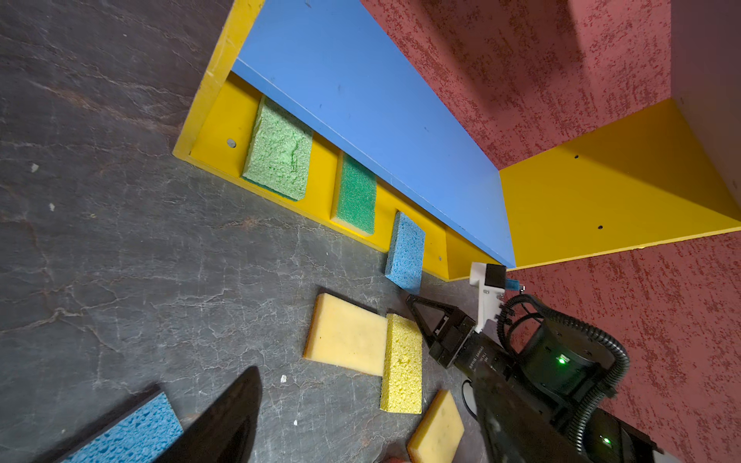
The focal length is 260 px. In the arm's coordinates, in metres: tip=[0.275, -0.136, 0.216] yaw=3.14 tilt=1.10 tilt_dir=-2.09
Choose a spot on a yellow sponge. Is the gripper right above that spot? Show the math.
Yellow sponge: at (402, 365)
Where the gripper would land: (200, 366)
Error right in the image ≈ 0.263 m
Error up in the image ≈ -0.007 m
Image right, in the arm's axes = (cos(yaw), sin(yaw)) = (cos(3.14), sin(3.14)) = (-1.000, 0.002)
Image up, in the arm's axes = (-sin(yaw), cos(yaw)) = (-0.002, -1.000)
Move = error right * image right + error up * image up = 0.263 * (-1.000, 0.002) + (-0.007) * (-0.002, -1.000) = (-0.263, 0.008) m
New position = tip + move = (0.275, -0.136) + (-0.263, 0.008) = (0.012, -0.128) m
Length of the move = sqrt((-0.263)^2 + 0.008^2) = 0.263 m
Lined up (within 0.02 m)? 0.263 >= 0.02, so no
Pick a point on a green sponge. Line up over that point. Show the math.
Green sponge: at (276, 166)
Where the gripper would land: (200, 366)
Error right in the image ≈ 0.026 m
Error up in the image ≈ 0.193 m
Image right, in the arm's axes = (cos(yaw), sin(yaw)) = (cos(3.14), sin(3.14)) = (-1.000, 0.002)
Image up, in the arm's axes = (-sin(yaw), cos(yaw)) = (-0.002, -1.000)
Move = error right * image right + error up * image up = 0.026 * (-1.000, 0.002) + 0.193 * (-0.002, -1.000) = (-0.026, -0.193) m
New position = tip + move = (0.275, -0.136) + (-0.026, -0.193) = (0.249, -0.329) m
Length of the move = sqrt((-0.026)^2 + (-0.193)^2) = 0.195 m
Lined up before moving (within 0.02 m)? 0.195 >= 0.02, so no
